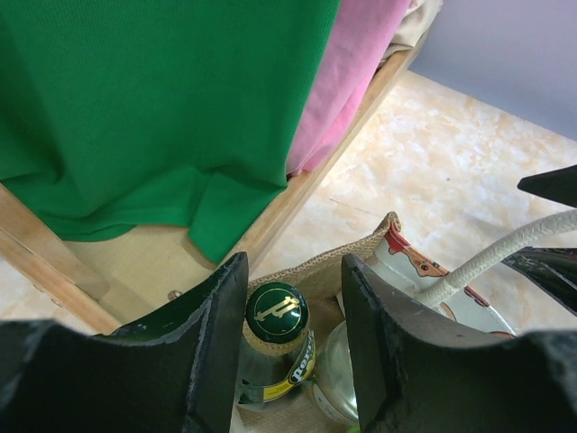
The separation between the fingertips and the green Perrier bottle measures 34 millimetres.
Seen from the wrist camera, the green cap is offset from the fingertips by 7 millimetres to the left.
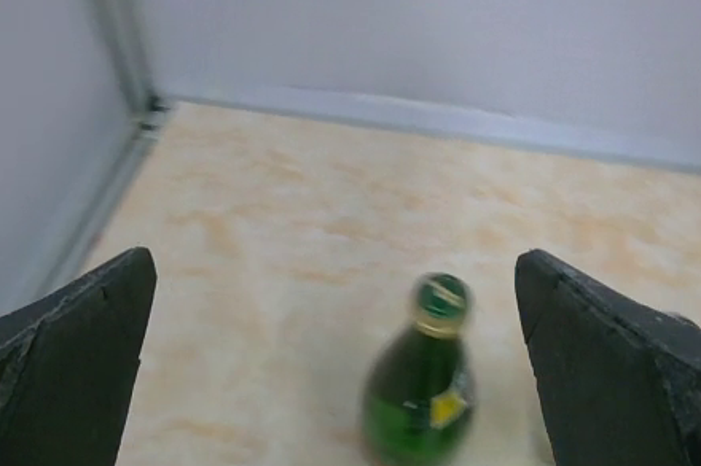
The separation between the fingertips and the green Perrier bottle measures 195 millimetres.
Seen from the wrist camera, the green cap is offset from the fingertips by 48 millimetres to the right.
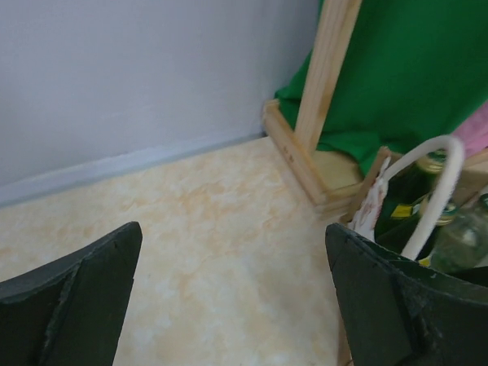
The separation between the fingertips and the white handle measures 197 millimetres.
